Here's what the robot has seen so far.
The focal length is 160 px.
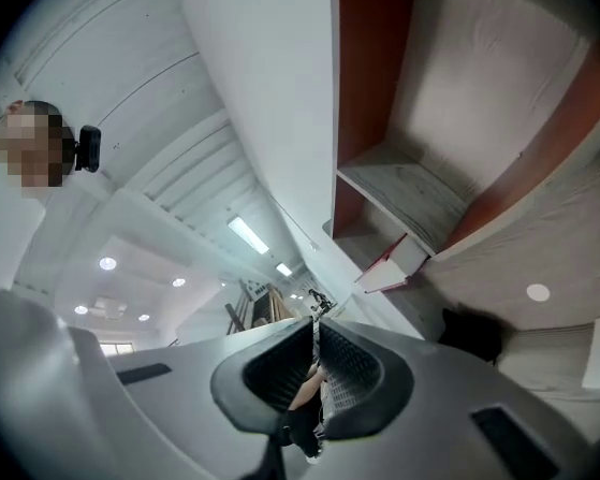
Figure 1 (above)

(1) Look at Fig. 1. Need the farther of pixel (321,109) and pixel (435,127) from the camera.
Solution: Pixel (321,109).
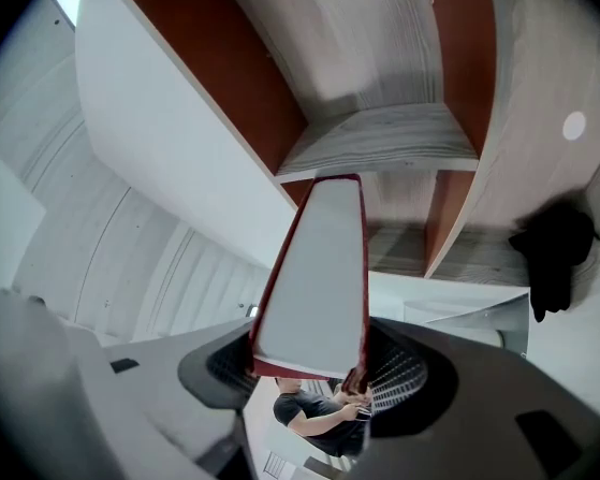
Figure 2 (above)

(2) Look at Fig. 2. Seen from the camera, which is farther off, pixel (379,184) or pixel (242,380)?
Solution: Pixel (379,184).
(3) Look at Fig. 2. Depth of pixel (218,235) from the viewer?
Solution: Approximately 52.0 inches.
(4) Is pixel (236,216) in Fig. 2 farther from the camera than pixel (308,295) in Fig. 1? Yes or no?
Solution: No.
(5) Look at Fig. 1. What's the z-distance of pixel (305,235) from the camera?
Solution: Approximately 72.6 inches.
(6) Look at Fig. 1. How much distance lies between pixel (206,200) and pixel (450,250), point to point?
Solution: Approximately 90.4 inches.
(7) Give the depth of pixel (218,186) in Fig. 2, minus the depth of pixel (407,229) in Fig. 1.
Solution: 13.8 inches.
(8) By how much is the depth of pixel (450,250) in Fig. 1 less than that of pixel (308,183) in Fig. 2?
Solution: 3.5 inches.
